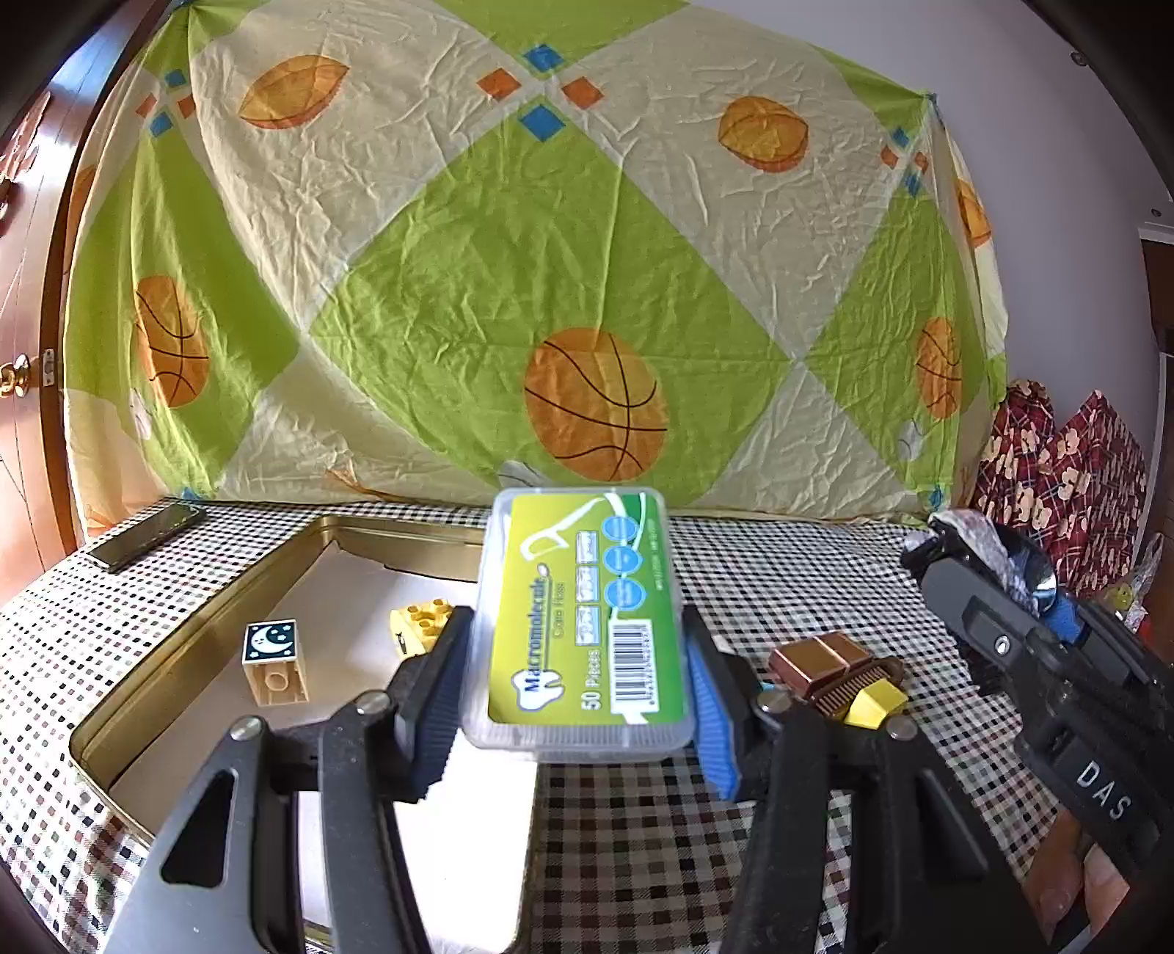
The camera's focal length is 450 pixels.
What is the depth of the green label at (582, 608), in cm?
10.9
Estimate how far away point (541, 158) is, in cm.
35.5
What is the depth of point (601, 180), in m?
0.372
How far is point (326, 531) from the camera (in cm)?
32.3
